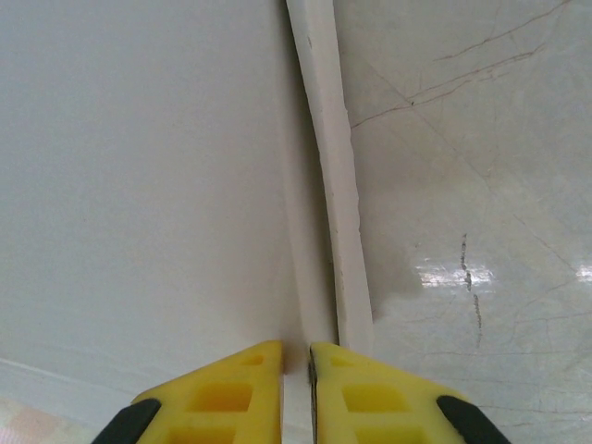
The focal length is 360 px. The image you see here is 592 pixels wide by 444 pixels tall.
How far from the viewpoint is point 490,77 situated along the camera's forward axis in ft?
0.29

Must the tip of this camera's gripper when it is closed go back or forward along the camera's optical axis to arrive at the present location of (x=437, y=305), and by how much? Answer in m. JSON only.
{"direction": "forward", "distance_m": 0.032}

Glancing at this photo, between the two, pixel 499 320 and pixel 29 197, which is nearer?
pixel 499 320

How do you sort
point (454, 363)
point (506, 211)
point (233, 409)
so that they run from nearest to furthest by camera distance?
point (233, 409), point (506, 211), point (454, 363)

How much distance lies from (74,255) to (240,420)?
7.15 inches

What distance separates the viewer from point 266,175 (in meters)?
0.13

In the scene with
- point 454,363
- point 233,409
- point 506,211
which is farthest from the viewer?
point 454,363

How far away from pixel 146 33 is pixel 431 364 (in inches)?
6.16

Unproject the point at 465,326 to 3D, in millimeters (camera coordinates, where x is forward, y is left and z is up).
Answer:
(125, -60, -36)

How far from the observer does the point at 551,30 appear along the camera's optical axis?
0.08 m

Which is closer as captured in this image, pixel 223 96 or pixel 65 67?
pixel 223 96

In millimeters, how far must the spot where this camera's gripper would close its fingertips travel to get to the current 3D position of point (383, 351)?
65

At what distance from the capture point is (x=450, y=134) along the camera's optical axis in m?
0.10

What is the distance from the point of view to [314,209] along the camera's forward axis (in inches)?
5.03

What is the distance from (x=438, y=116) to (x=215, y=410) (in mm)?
90

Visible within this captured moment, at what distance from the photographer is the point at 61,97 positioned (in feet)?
0.49

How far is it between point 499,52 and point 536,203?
0.04m

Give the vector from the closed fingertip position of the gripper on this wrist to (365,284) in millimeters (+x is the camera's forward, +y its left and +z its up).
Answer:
(43, -26, 12)

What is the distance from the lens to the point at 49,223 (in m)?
0.20

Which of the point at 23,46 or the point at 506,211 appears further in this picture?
the point at 23,46

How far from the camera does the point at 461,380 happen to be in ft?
0.45

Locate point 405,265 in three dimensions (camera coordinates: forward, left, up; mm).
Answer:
(123, -38, -14)

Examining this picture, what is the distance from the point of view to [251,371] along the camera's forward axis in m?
0.07

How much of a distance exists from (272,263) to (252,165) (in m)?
0.04

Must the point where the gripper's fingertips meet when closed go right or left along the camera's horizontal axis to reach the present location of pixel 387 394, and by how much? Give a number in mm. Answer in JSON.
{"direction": "right", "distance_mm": 17}

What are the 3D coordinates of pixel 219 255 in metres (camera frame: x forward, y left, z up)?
(0.157, 0.031, -0.014)
